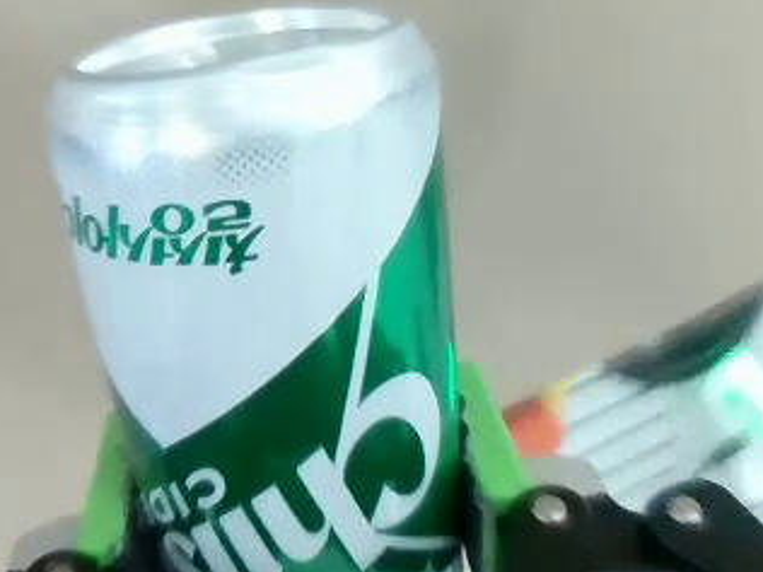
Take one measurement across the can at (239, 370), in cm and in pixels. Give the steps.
True size ≈ 4.5 cm
Opposite edges: (110, 379), (452, 356)
Size in pixels = √((452 - 110)² + (379 - 356)²) = 343 px
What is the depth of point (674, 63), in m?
0.302
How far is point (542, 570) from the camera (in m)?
0.088
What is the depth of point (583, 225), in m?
0.324
